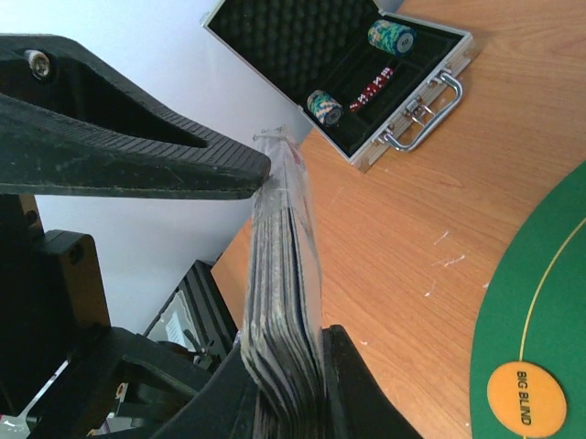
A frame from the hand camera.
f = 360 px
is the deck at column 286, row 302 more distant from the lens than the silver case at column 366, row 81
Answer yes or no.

no

